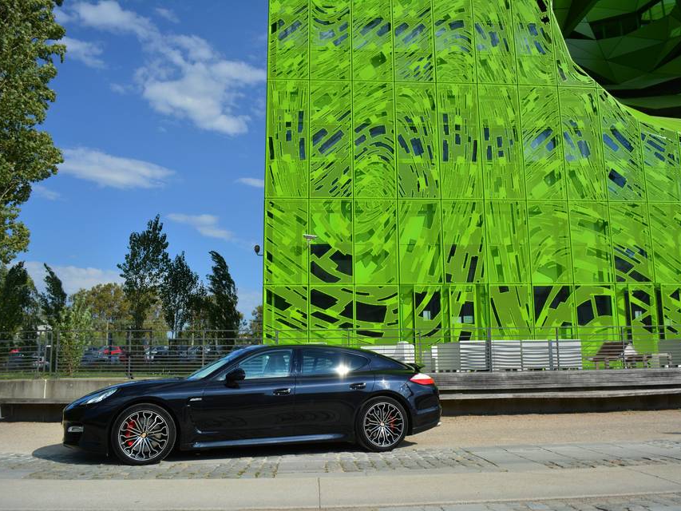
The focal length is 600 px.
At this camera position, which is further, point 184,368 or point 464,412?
point 184,368

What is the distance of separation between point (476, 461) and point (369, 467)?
130 centimetres

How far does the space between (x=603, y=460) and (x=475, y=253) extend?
16.3 metres

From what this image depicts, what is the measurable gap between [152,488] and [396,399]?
3.35m

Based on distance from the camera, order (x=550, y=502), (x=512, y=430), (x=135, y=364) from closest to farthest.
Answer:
1. (x=550, y=502)
2. (x=512, y=430)
3. (x=135, y=364)

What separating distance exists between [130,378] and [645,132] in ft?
70.2

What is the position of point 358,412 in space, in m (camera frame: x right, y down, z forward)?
(0.24, 2.01, 7.64)

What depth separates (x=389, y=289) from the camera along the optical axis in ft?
72.6

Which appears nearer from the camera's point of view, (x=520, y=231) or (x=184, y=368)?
(x=184, y=368)

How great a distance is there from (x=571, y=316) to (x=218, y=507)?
20.1m

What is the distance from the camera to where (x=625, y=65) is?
39679 mm

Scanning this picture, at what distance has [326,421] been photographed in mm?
7537

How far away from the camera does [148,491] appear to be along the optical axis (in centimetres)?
539

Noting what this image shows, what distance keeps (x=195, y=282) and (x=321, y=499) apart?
3023cm

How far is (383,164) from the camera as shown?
74.8 ft

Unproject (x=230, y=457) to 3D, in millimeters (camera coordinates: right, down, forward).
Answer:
(-1390, 2545, 7580)

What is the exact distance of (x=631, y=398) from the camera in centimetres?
1289

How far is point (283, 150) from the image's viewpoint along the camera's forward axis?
2263 cm

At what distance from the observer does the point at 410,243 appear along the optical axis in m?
22.5

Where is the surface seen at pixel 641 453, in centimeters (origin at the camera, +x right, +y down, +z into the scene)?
(367, 241, 721)

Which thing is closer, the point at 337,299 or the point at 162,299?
the point at 337,299

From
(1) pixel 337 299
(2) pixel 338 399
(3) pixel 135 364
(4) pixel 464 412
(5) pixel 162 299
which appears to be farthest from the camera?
(5) pixel 162 299

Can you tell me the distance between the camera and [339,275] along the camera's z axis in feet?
72.5
